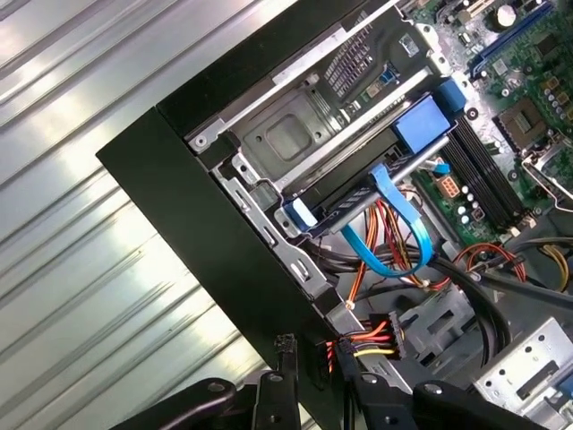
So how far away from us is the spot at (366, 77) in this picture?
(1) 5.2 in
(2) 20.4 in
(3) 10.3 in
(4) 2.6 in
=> 3
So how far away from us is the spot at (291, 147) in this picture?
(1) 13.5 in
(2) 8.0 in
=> 1
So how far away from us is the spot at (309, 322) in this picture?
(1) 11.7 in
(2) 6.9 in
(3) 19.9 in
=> 2
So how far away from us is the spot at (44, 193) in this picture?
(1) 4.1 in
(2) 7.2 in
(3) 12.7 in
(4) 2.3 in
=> 3
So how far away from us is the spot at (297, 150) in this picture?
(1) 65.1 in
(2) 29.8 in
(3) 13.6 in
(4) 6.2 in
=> 3
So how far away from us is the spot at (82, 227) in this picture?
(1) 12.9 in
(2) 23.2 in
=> 1
